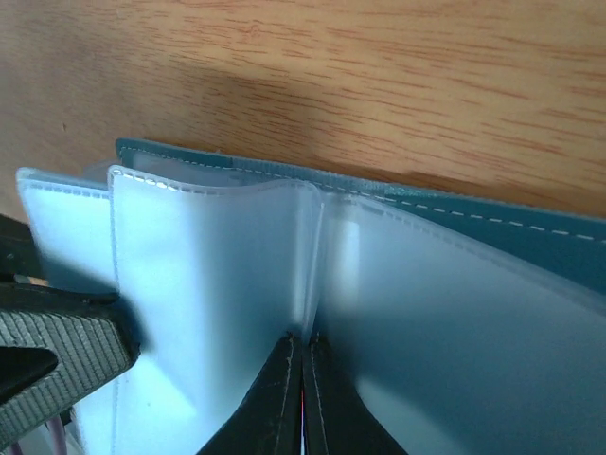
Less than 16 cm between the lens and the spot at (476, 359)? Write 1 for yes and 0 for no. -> 1
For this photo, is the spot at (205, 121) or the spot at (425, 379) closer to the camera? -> The spot at (425, 379)
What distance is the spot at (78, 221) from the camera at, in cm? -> 8.7 cm
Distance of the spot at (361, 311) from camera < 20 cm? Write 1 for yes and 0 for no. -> 1
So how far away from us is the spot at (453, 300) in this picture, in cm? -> 6.8 cm
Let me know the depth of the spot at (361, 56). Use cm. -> 7.2 cm
